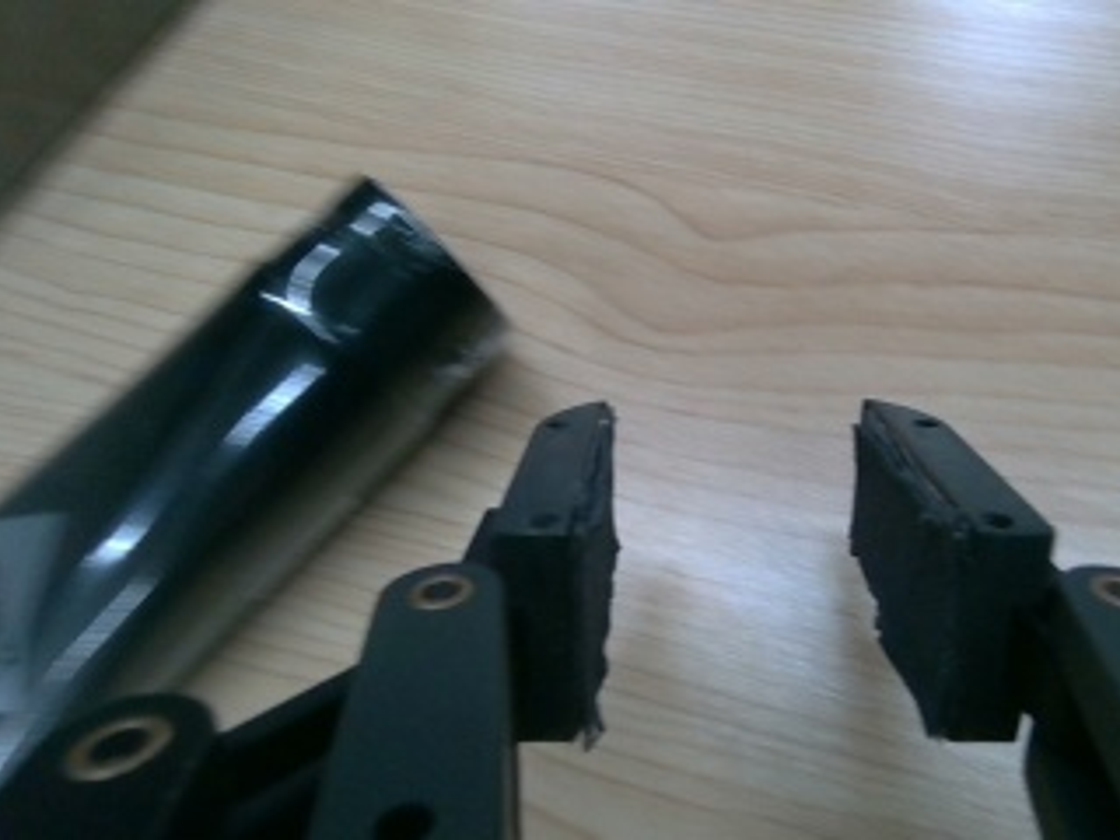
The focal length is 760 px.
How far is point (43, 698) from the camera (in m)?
0.104
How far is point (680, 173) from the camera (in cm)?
16.9
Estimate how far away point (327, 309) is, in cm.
12.0
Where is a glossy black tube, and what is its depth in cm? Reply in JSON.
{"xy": [148, 533], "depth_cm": 11.1}
